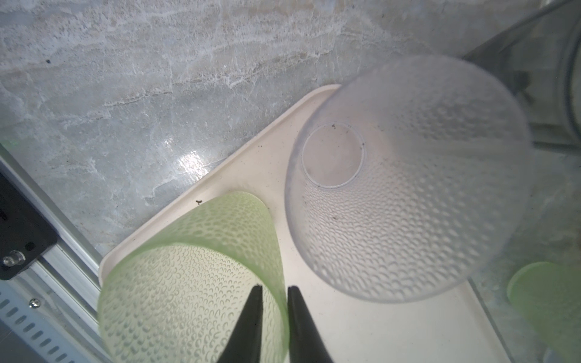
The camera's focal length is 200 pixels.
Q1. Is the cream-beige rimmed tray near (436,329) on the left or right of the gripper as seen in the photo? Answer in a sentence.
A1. Pretty sure it's right.

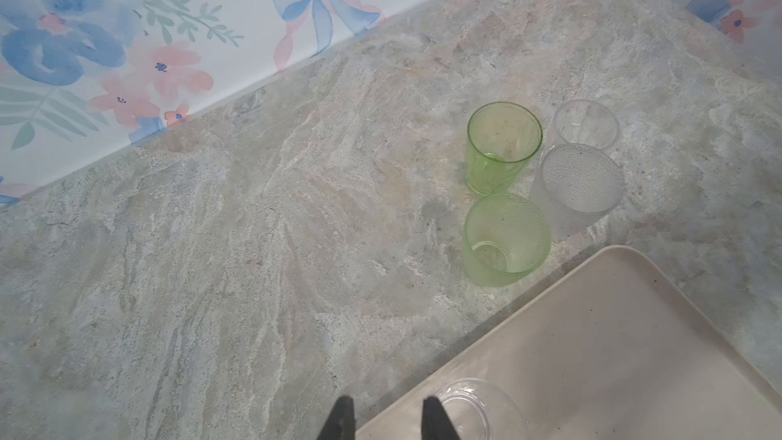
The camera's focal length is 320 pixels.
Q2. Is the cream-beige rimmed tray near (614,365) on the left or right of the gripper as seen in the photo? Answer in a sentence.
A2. Pretty sure it's right.

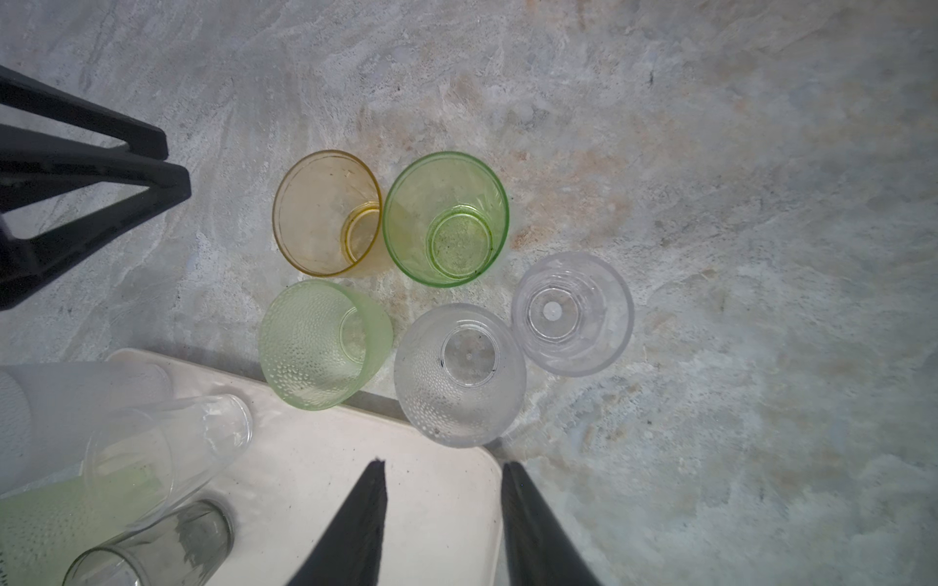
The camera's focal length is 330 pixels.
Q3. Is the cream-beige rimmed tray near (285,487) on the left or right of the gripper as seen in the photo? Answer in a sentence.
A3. Pretty sure it's left.

